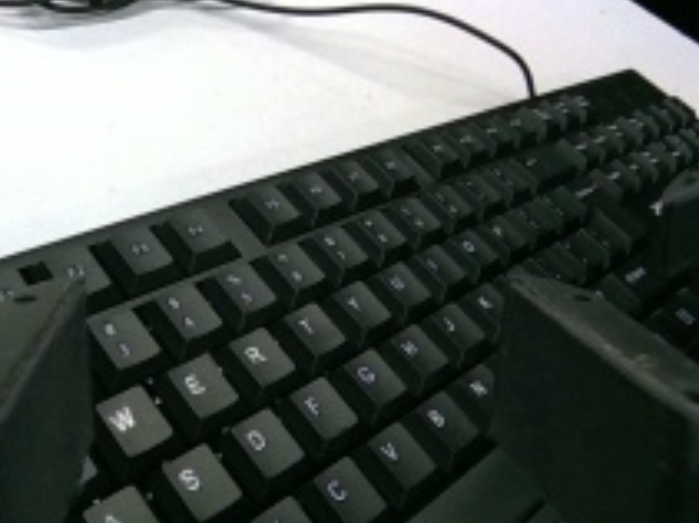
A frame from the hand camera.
Is it the case that point [488, 104] lies farther from the camera than the letter keys at [250, 375]?
Answer:
yes
In the actual world, the letter keys at [250, 375] is how far from point [468, 448]?
Answer:
My estimate is 5.9 cm.
checking depth order, point [266, 157] or point [468, 448] nearer the camera?
Answer:
Point [468, 448], it seems.
How far is point [482, 18] away from point [488, 104]?
Answer:
approx 10.4 cm
Work out how far point [213, 422] is from point [266, 157].
Answer:
13.4 cm
